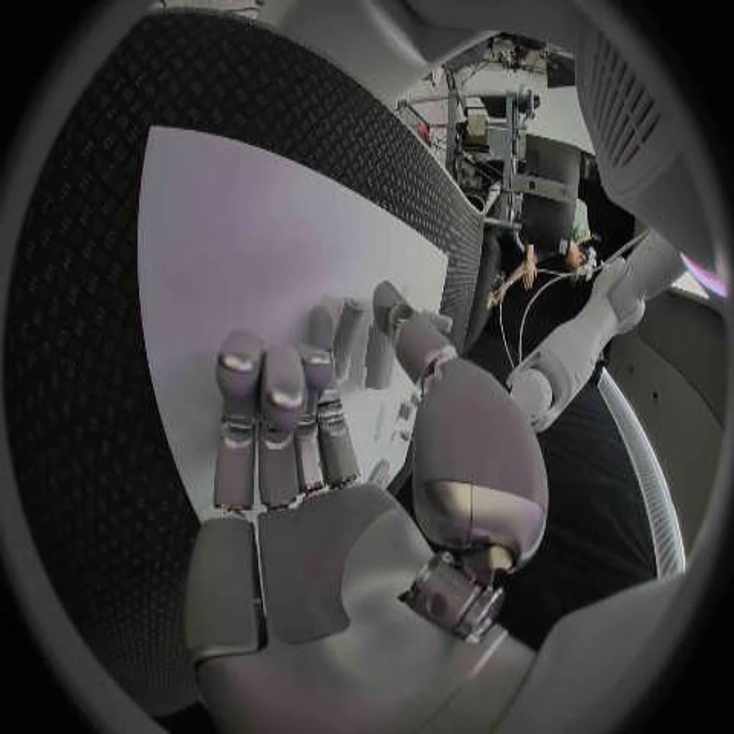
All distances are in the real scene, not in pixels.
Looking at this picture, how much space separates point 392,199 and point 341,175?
6.9cm

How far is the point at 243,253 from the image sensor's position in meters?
0.091

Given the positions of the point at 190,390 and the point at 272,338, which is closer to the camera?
the point at 190,390

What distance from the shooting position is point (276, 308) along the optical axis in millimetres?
116

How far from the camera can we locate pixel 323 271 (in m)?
0.136

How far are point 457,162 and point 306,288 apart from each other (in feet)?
4.223

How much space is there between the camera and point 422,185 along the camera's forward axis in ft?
0.680

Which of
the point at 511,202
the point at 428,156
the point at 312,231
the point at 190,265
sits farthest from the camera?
the point at 511,202

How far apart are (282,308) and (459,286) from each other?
442 mm

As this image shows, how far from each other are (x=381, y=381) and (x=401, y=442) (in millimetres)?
235

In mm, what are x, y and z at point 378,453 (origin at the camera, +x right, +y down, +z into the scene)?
(26, 108, 304)

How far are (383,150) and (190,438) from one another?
0.226 meters

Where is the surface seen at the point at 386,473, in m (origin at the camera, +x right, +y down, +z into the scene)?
(0.041, 0.144, 0.323)

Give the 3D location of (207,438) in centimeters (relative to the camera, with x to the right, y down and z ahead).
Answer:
(-9.3, 3.5, 9.9)

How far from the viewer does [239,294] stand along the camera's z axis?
9.6cm

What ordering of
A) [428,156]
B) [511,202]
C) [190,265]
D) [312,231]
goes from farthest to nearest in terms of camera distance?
[511,202]
[428,156]
[312,231]
[190,265]

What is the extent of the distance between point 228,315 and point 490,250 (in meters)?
1.506

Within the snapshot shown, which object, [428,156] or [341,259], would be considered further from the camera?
[428,156]

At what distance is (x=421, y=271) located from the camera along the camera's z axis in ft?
0.813

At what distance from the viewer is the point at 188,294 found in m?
0.075

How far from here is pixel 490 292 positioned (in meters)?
1.318

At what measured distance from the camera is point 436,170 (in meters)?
0.225

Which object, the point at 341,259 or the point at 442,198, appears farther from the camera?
the point at 442,198
